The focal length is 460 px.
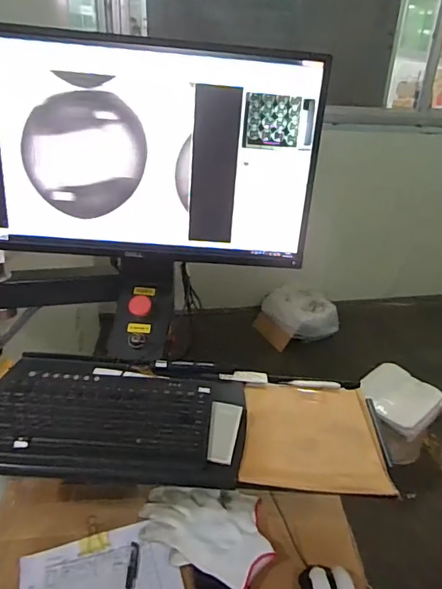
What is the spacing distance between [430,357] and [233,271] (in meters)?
1.215

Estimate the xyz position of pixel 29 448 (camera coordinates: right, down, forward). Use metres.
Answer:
(-0.248, 0.200, 0.628)

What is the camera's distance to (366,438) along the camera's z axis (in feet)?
2.289

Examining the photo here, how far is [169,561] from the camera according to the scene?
27.51 inches

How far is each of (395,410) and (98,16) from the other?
1815mm

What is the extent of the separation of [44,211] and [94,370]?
0.264m

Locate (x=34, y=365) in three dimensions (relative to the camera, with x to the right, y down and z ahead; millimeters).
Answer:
(-300, 112, 767)

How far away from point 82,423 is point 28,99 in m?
0.462

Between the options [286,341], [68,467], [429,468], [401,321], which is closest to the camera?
[68,467]

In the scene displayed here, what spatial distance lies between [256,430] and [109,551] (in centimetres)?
28.2

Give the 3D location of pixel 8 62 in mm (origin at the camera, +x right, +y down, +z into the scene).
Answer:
(-291, -320, 629)

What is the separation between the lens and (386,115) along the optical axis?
2108mm

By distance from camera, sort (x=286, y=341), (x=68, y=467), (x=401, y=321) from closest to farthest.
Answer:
(x=68, y=467)
(x=286, y=341)
(x=401, y=321)

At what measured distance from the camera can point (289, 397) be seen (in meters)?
0.761

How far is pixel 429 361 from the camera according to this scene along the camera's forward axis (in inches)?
100.49

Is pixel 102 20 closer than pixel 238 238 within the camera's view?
No

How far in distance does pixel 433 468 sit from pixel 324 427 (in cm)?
116.3

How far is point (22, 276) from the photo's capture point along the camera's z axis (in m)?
0.924

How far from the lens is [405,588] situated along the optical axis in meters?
1.558

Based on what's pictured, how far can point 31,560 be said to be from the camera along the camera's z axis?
694mm

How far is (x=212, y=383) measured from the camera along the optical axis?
0.758 meters

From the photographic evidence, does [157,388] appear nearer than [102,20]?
Yes

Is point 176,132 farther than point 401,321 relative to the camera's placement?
No
